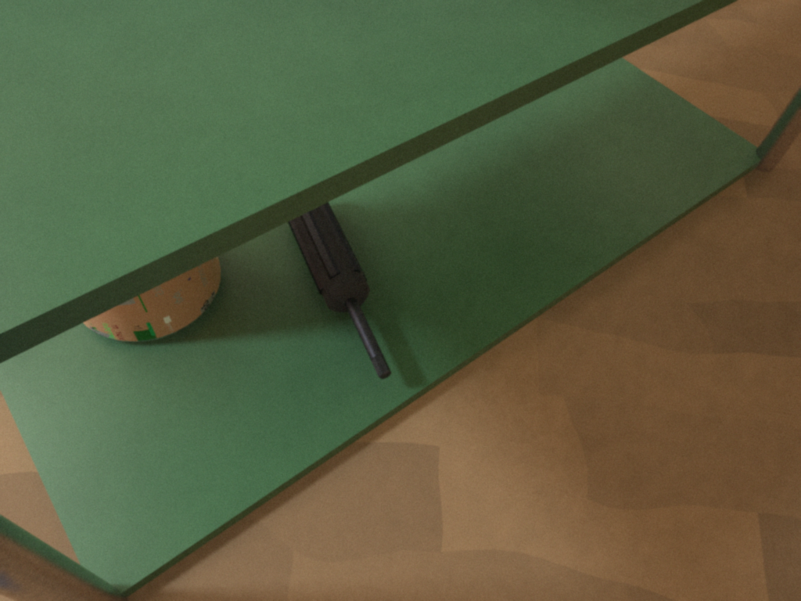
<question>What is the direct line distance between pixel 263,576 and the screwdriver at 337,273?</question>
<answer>13.9 cm</answer>
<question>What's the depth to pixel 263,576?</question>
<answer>25.9 cm</answer>
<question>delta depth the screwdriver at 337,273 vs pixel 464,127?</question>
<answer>13.8 cm</answer>
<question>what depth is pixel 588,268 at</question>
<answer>35.3 cm</answer>
